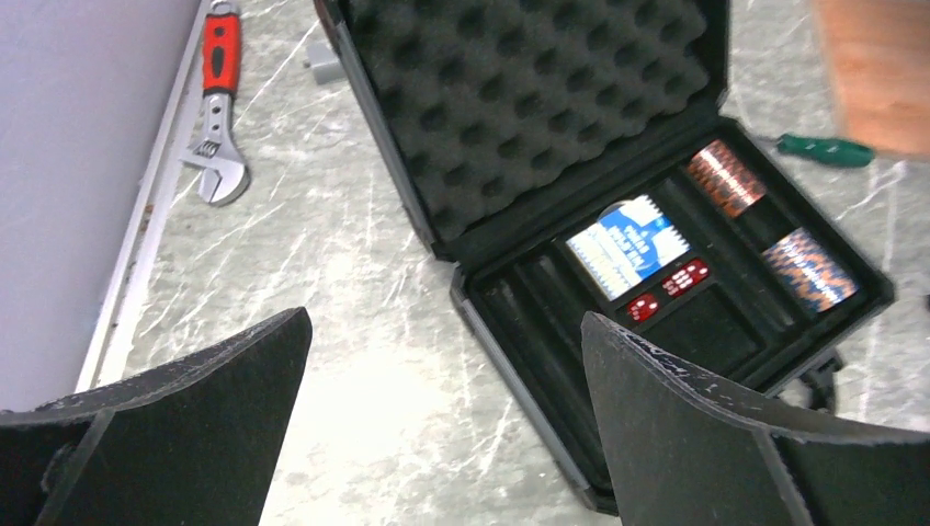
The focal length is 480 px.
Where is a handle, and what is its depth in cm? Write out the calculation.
Pixel: (220, 27)
Edges: (203, 52), (240, 52)
Size in the image = 240 − 203 = 37 px
Physical size ≈ 3.7 cm
Depth = focal length × physical size ÷ size in the image = 480 × 3.7 ÷ 37 = 48.0 cm
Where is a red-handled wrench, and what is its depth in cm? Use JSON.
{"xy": [211, 152], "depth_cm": 45.8}
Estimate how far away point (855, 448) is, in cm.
4.6
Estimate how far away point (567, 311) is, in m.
0.410
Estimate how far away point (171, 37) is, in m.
0.517
